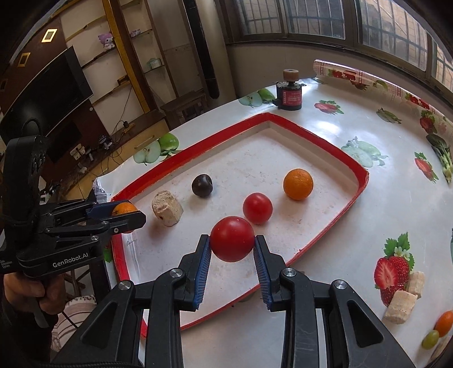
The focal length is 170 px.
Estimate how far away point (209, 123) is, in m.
0.327
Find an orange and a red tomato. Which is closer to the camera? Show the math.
Orange: at (297, 183), depth ~ 17.5 cm
Red tomato: at (232, 239), depth ~ 10.6 cm
Compare the depths: 10.6 < 17.5
Closer: red tomato
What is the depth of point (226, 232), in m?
0.107
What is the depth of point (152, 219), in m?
0.213
